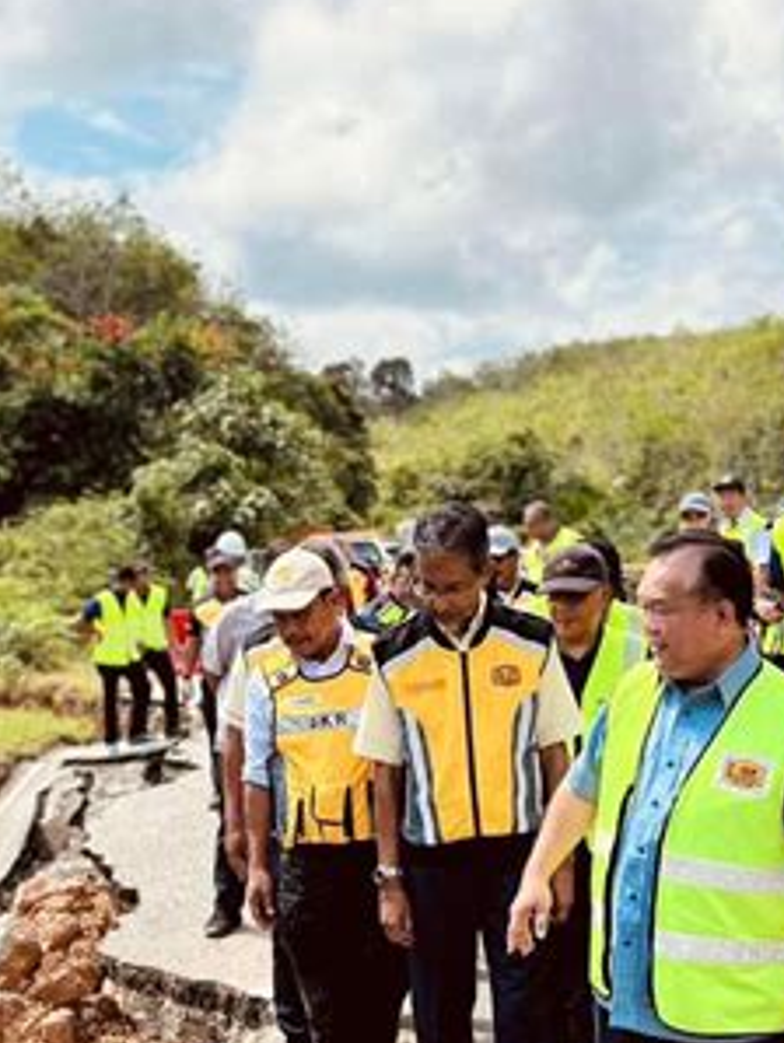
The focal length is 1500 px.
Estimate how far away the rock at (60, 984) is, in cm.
663.7
